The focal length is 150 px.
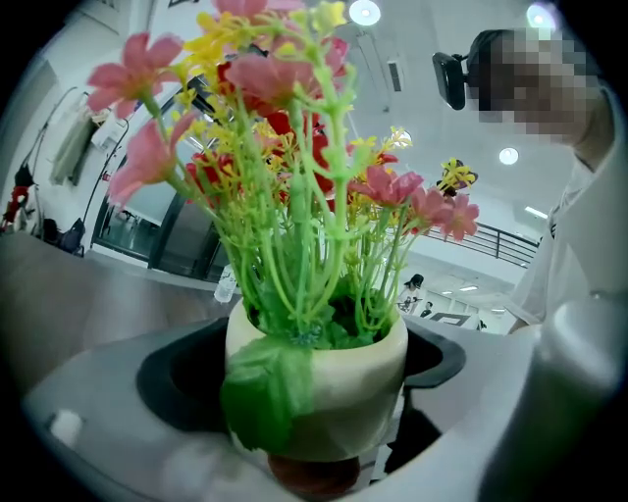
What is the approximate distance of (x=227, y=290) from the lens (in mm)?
561

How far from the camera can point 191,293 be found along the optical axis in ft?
1.561

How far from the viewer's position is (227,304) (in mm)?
550

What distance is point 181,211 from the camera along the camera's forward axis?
65.47 inches

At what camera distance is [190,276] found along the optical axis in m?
2.004

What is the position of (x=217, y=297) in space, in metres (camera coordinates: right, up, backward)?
(-0.408, -0.214, -0.547)

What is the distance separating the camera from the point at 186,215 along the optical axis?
1.753 meters

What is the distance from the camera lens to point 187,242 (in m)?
1.867

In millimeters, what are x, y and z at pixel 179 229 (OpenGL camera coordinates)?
(-1954, 251, -1711)

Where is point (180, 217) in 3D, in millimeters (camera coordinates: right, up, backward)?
(-1910, 430, -1676)

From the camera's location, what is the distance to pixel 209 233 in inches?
82.89

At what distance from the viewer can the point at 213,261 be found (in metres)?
2.262
